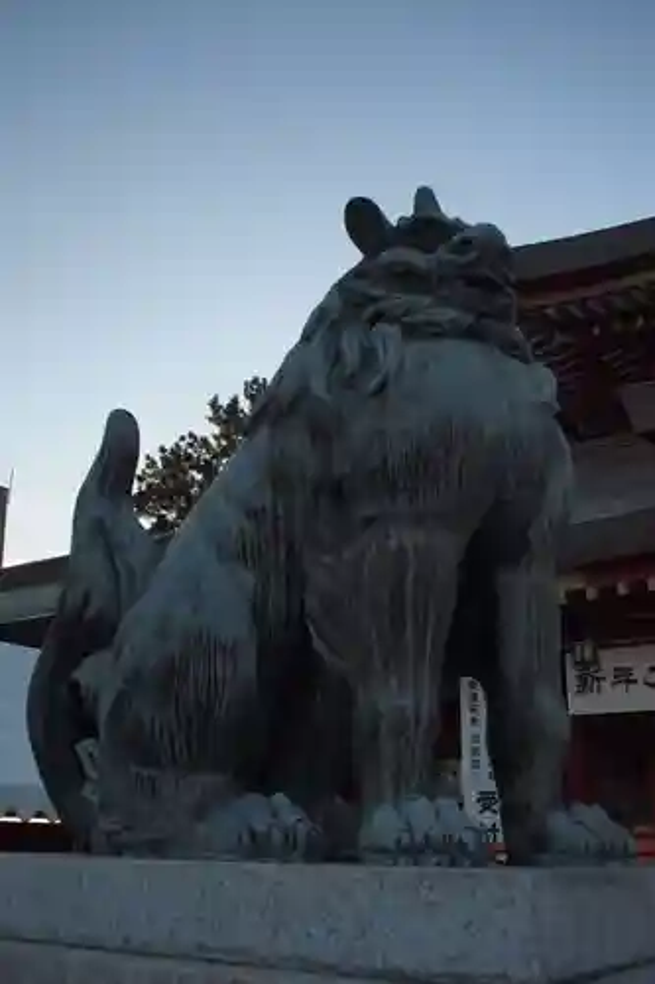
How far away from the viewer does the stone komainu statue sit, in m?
4.05 m or so.
